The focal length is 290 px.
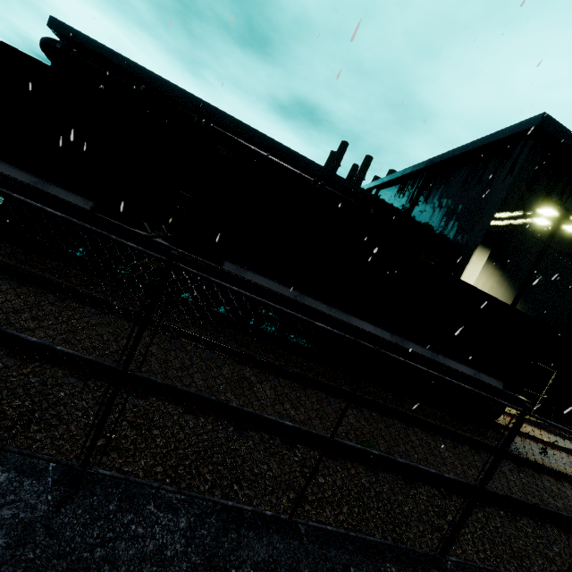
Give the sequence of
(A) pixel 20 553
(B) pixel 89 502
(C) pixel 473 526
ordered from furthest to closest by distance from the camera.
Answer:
(C) pixel 473 526 > (B) pixel 89 502 > (A) pixel 20 553

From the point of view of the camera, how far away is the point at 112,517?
248cm

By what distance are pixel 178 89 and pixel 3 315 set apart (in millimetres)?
23576

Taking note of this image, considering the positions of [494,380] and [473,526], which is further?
[494,380]

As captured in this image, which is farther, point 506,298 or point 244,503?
point 506,298

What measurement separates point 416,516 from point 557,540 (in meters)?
3.24

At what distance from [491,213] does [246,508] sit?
20.3 metres

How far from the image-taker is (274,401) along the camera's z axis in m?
5.18

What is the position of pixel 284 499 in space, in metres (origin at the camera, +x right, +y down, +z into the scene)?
(-0.02, 2.47, 3.31)

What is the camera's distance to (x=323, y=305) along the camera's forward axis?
825 centimetres

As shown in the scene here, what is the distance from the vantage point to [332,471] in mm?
4020

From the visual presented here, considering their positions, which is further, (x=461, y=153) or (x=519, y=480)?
(x=461, y=153)

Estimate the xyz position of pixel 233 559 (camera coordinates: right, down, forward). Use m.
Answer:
(-0.48, 2.51, 2.62)

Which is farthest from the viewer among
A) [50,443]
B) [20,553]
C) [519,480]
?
[519,480]

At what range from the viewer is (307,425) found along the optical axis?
16.0ft

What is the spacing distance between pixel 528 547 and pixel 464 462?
1.90 meters

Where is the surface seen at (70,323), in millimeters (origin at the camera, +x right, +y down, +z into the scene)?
(-3520, 605, 4664)

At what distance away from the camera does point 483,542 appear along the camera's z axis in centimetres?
409

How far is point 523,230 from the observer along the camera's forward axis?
17.9 meters

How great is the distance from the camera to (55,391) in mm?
3217

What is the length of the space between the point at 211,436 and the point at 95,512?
1.36 m

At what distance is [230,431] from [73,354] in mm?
2257

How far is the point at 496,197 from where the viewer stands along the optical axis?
17297 millimetres
